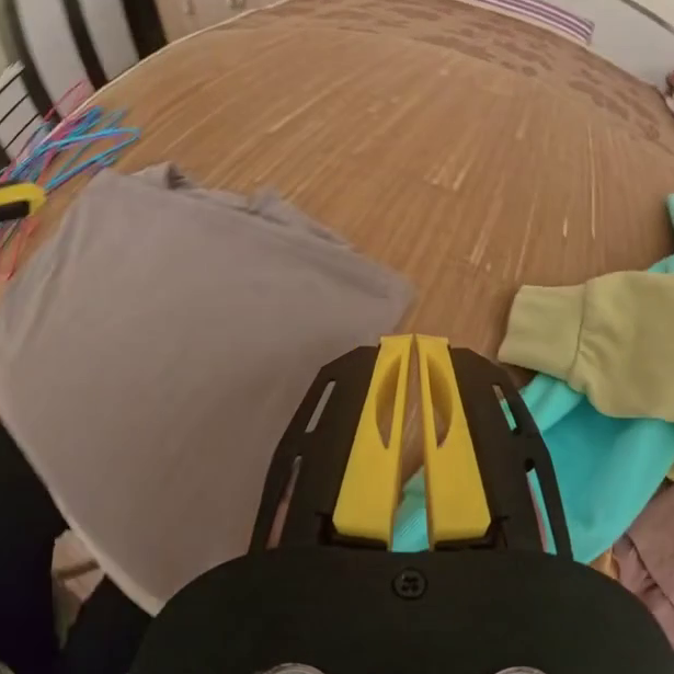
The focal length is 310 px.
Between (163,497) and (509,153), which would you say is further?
(509,153)

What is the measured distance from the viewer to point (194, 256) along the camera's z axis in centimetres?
27.9

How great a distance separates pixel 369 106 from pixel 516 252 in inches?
12.47

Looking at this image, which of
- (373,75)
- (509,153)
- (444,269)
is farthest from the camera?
(373,75)

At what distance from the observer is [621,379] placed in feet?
0.536

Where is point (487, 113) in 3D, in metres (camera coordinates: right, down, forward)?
(0.227, -0.376, 0.392)

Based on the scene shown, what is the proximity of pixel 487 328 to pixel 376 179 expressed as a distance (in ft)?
0.689

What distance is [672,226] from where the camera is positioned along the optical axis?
0.300m

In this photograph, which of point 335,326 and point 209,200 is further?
point 209,200

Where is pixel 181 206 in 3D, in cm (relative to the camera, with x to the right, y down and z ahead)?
(-17.5, -13.8, 30.6)

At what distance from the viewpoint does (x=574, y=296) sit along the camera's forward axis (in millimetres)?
211

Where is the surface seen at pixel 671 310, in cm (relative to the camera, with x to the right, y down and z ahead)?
(24.7, -2.2, 14.0)

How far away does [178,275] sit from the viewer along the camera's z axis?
10.77 inches

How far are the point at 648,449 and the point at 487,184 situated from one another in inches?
13.17

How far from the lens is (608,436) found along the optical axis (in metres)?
0.164

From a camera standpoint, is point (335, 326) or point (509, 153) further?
point (509, 153)

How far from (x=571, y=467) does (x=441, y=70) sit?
2.276 feet

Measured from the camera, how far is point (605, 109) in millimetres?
449

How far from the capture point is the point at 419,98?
0.406m

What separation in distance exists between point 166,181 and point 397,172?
0.274 metres

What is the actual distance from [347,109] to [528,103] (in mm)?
365

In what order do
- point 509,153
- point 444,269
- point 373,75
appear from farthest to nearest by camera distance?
point 373,75 → point 509,153 → point 444,269

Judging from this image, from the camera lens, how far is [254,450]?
8.65 inches
